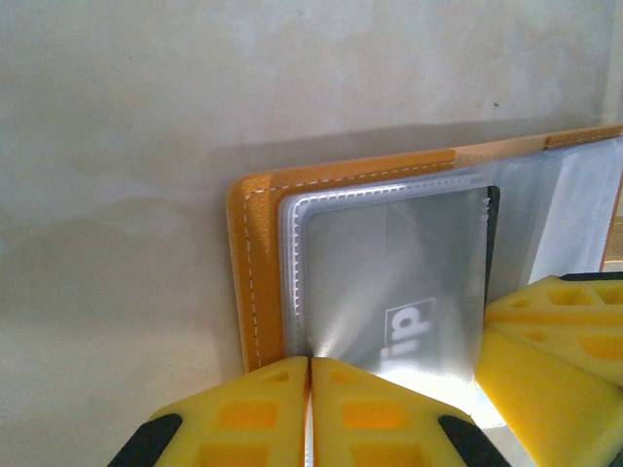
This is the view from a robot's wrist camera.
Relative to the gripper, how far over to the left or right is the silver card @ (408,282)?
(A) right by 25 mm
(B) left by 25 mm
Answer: A
